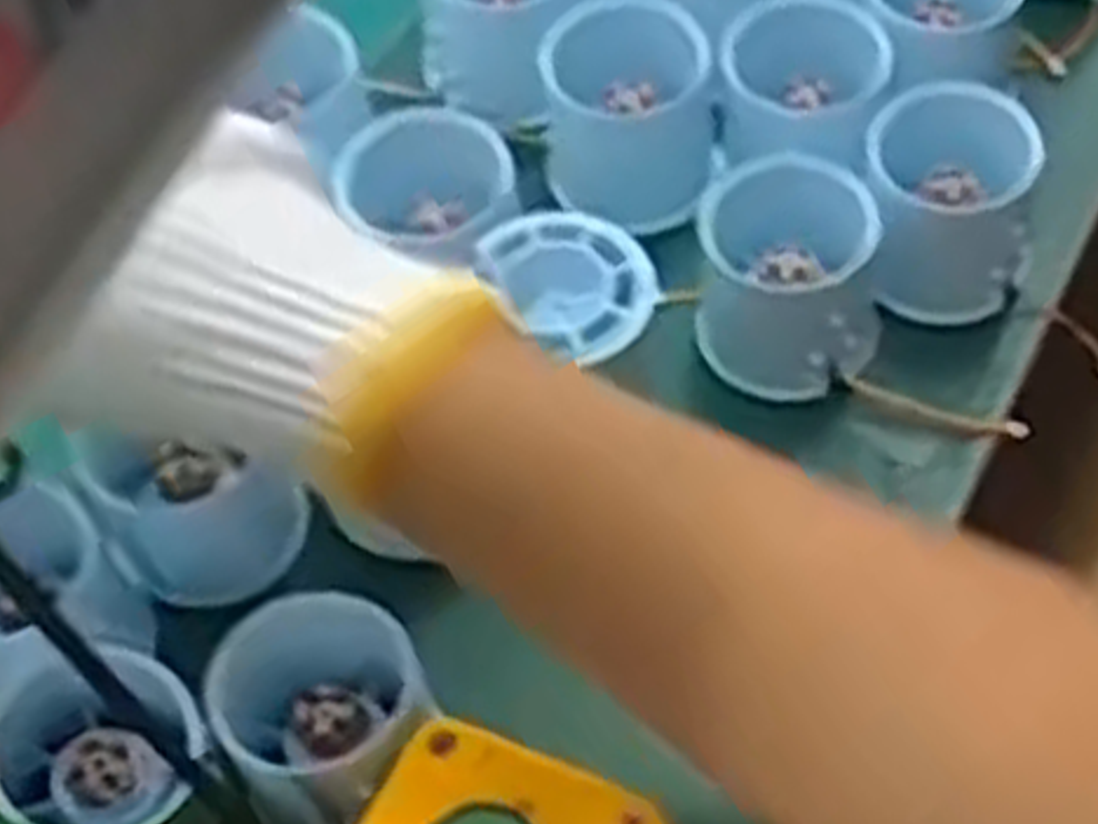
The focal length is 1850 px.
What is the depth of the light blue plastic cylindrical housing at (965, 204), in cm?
57.2
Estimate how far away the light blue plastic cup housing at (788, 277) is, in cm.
55.7
